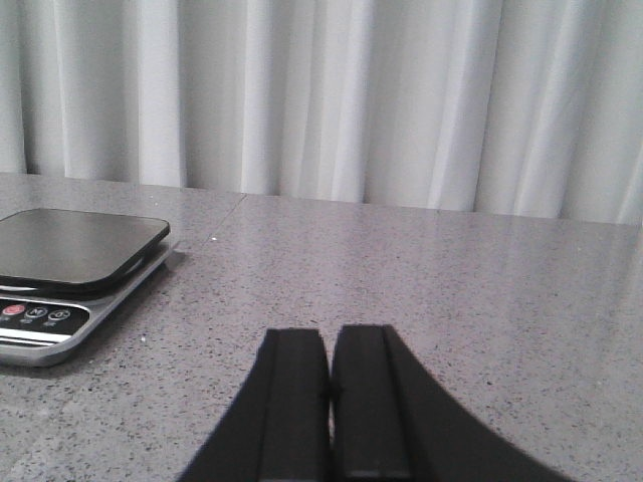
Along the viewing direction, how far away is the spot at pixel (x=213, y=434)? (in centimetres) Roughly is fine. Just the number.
7
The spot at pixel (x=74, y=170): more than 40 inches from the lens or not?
no
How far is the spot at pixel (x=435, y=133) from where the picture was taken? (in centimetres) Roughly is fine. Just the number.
70
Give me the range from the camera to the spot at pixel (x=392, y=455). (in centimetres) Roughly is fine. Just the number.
7
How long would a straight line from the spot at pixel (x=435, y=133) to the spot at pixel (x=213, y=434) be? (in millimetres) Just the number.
674
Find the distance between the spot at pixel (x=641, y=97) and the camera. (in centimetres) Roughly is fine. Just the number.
65
